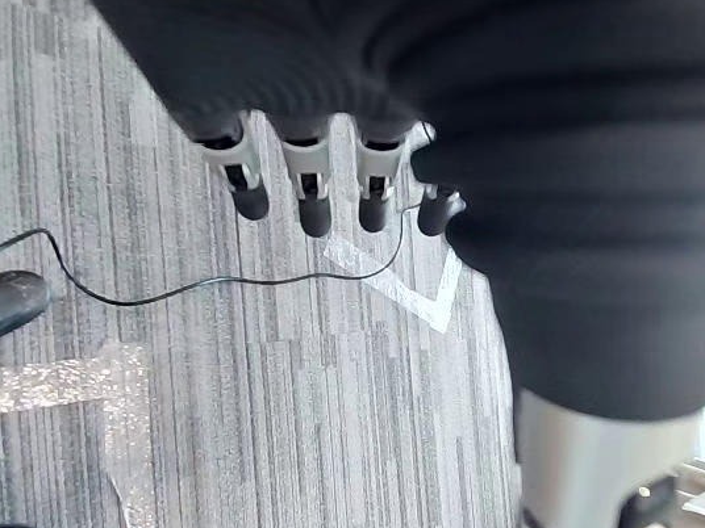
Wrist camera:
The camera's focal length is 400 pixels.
**Question:** Of the surface at (x=418, y=452) and the surface at (x=112, y=174), which has the smaller depth?
1: the surface at (x=112, y=174)
2: the surface at (x=418, y=452)
**Answer:** 1: the surface at (x=112, y=174)

**Question:** Judging from the image, how far is the surface at (x=112, y=174) from the surface at (x=418, y=452)?
1: 39.6 centimeters
2: 155.9 centimeters
3: 78.6 centimeters
**Answer:** 3: 78.6 centimeters

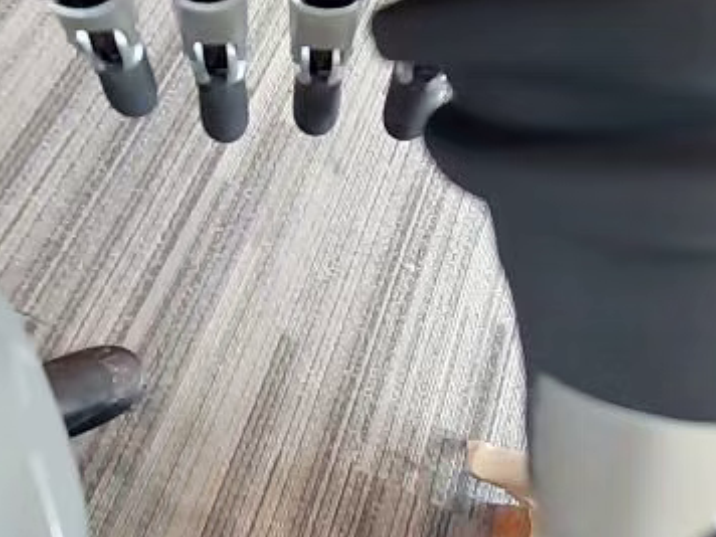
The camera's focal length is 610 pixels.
**Question:** Of the surface at (x=109, y=451) and the surface at (x=352, y=13), which has the smaller depth?
1: the surface at (x=109, y=451)
2: the surface at (x=352, y=13)
**Answer:** 2: the surface at (x=352, y=13)

**Question:** Judging from the image, how far is the surface at (x=145, y=129) from the surface at (x=109, y=451)?
1: 30.7 centimeters
2: 14.1 centimeters
**Answer:** 1: 30.7 centimeters

